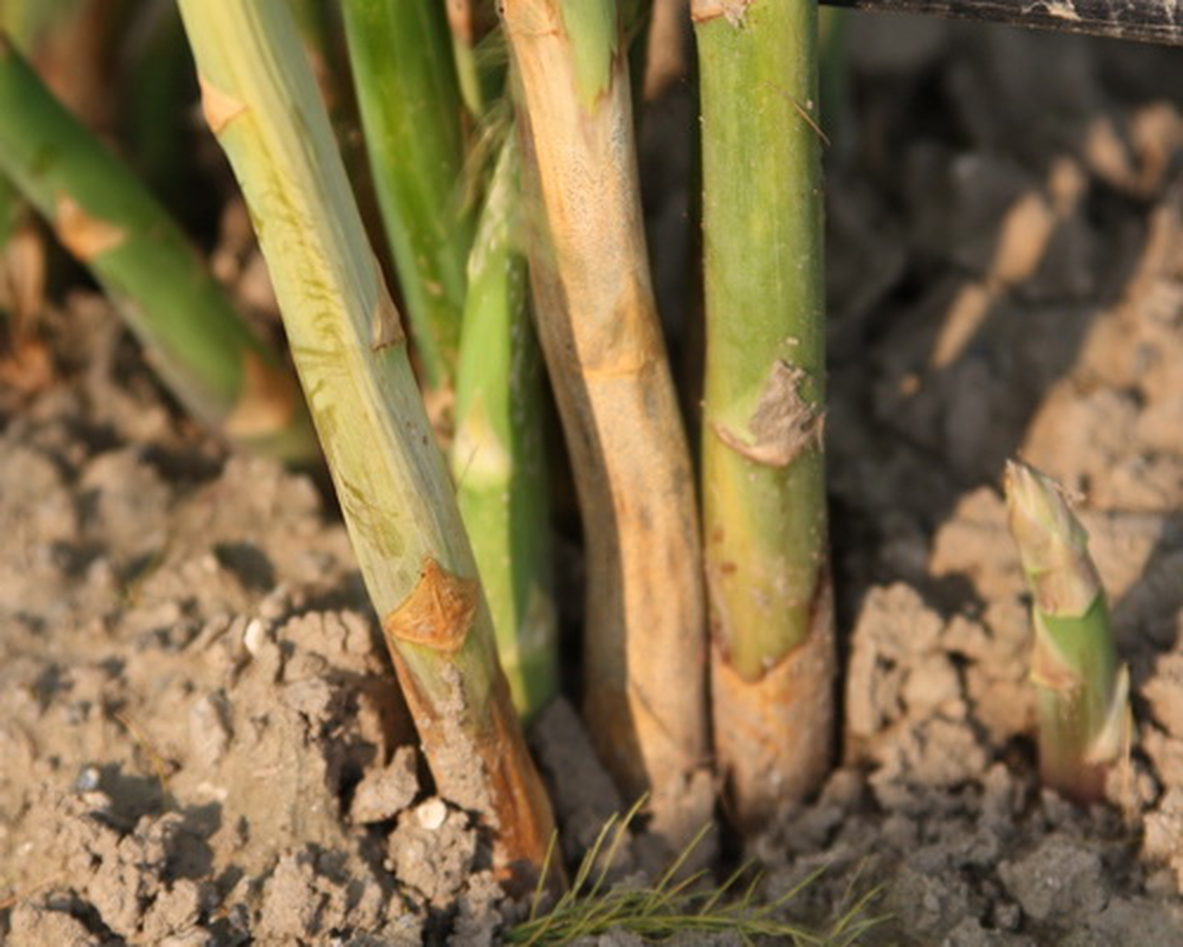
1. Let me check the distance from the emerging asparagus spear at (505, 448) to pixel (613, 105). Write numbers in words.
two inches
2. is the camera less than 25 inches away from the emerging asparagus spear at (505, 448)
(Y/N)
Y
3. How far back from the lens is pixel (618, 398)? Write numbers in words.
ten inches
4. quick q: pixel (259, 387) farther from cam than pixel (613, 105)? (Y/N)
Y
5. What distance is pixel (176, 656) from the camera at? Write numbers in words.
eleven inches
6. Estimate the true distance between pixel (176, 656) and pixel (618, 398). Write numbers in words.
two inches
